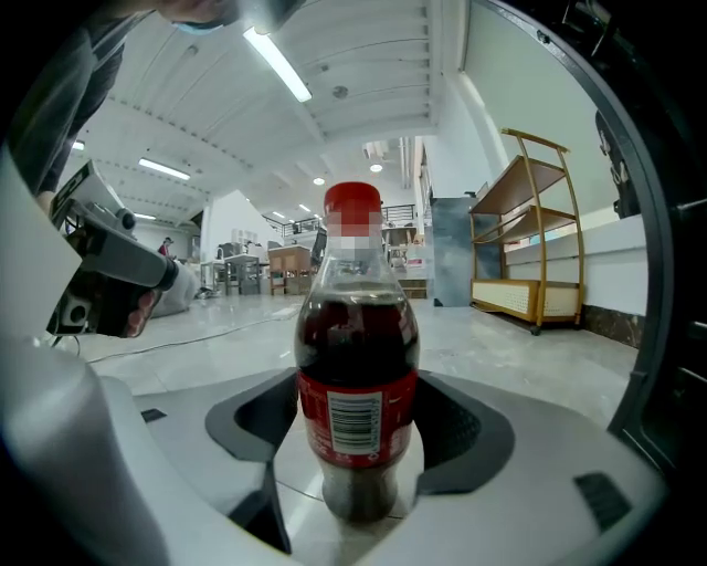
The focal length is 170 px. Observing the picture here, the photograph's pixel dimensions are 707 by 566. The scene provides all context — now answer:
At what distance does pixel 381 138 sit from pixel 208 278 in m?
4.992

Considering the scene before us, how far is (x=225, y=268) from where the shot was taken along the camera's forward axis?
3.086 metres

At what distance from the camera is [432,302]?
1255mm

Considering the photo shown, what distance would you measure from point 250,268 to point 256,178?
2100mm

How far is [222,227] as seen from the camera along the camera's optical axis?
4315 mm

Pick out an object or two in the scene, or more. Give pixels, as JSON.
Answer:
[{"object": "soda bottle", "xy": [358, 376]}]

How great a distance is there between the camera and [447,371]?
1.057ft

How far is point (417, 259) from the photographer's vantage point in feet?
6.661

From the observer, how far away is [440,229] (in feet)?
3.608

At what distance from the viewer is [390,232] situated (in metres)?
2.756

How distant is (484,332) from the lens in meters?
0.533

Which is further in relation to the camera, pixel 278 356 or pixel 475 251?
pixel 475 251

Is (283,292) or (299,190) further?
(299,190)

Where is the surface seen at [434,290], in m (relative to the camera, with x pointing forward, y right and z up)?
(1.155, 0.618, -0.026)

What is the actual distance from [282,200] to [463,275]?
6667 millimetres

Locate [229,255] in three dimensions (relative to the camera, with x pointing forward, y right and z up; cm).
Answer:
(355.3, -301.4, 76.2)

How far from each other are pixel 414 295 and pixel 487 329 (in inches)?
44.84

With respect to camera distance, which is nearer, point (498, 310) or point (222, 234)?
point (498, 310)
